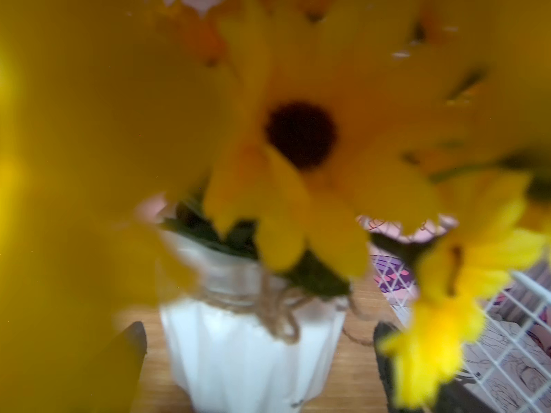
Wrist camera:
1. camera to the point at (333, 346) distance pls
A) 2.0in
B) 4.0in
B
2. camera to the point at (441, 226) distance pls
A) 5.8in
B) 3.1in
B
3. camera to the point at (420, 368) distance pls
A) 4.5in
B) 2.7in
B
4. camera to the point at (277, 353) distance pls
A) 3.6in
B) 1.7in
A
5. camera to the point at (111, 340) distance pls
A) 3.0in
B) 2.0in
A
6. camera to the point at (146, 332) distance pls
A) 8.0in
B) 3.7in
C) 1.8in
A
